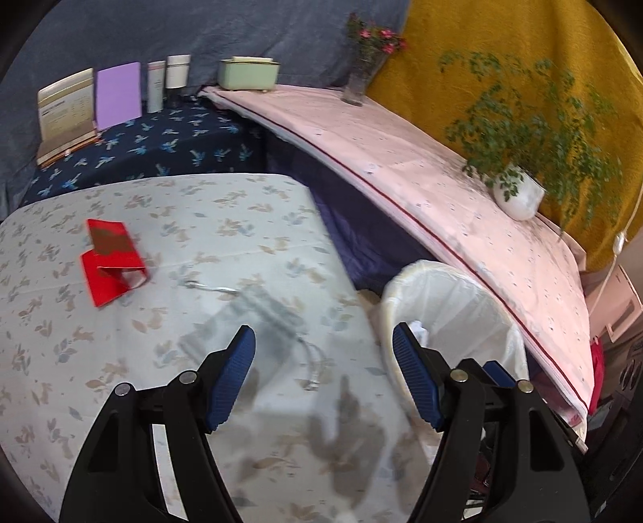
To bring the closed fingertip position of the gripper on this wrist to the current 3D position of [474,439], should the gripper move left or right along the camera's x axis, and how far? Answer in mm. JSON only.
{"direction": "right", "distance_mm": 41}

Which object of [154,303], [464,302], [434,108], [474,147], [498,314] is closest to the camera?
[154,303]

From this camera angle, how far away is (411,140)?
710mm

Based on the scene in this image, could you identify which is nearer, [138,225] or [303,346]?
[303,346]

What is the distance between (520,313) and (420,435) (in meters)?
0.26

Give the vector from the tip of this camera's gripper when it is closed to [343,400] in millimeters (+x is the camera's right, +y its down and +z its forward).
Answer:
(18, 84, 56)

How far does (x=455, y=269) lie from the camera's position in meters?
0.33

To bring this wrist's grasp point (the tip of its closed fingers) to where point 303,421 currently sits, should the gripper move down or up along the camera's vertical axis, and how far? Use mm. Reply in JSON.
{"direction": "down", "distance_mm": 94}

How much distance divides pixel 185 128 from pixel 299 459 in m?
0.74

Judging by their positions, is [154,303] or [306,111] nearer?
[154,303]

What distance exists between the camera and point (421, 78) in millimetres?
759

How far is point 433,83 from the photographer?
0.73 meters

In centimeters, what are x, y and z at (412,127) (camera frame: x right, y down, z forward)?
(38.1, -56.7, 89.2)

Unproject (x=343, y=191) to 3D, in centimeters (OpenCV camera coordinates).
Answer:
(5.4, -17.9, 61.4)

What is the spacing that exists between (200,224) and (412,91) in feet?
3.40

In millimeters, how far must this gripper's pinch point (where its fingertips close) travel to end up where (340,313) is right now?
120

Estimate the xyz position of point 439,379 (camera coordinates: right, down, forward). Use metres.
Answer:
(0.041, 0.042, 0.073)

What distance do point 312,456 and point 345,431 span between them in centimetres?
3.5

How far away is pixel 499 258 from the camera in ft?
1.20

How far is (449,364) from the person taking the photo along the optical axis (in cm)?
37.9

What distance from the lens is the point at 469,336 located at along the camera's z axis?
13.82 inches

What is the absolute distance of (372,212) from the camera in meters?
0.56

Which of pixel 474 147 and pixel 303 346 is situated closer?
pixel 303 346

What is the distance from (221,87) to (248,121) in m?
0.26

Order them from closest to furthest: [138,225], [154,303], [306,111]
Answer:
1. [154,303]
2. [138,225]
3. [306,111]

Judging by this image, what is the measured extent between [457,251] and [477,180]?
50.3 cm

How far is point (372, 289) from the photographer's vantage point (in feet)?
2.37
